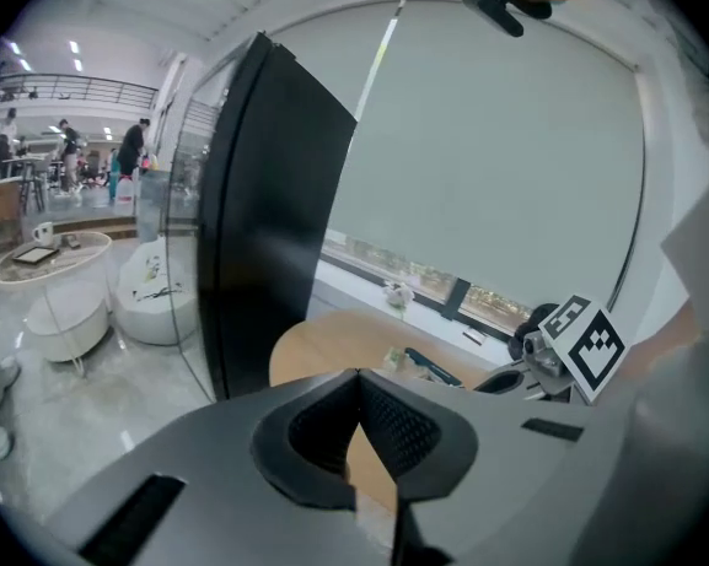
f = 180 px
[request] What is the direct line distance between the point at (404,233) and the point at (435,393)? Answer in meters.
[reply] 0.912
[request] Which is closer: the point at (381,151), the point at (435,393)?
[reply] point at (435,393)
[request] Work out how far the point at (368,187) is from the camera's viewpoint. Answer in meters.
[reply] 0.929
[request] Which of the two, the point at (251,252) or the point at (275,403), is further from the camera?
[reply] point at (251,252)
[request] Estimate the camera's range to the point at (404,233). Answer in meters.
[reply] 0.907
